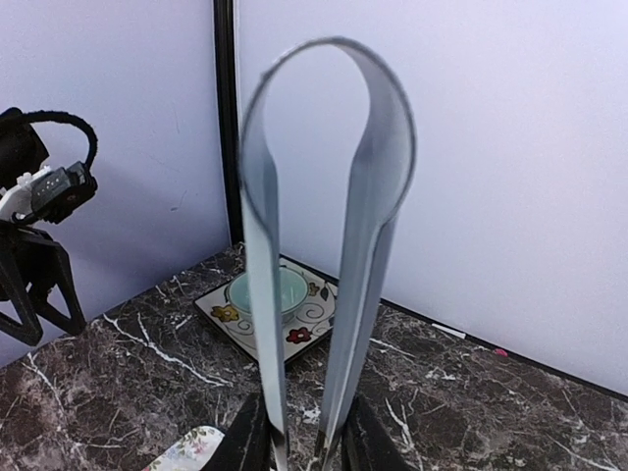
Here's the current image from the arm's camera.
Query: what sideways move puts the gripper in line with the flower-patterned tray at (310, 324), in centimeters?
Result: Right by 0.7 cm.
Query: How much reach is still needed along the approach axis to get level with the flower-patterned tray at (310, 324), in centimeters?
Result: 33.3 cm.
